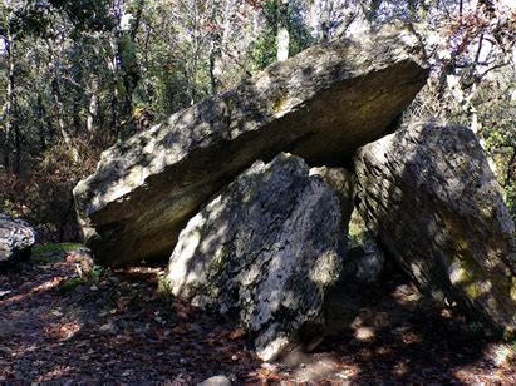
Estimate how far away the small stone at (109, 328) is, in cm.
587.5
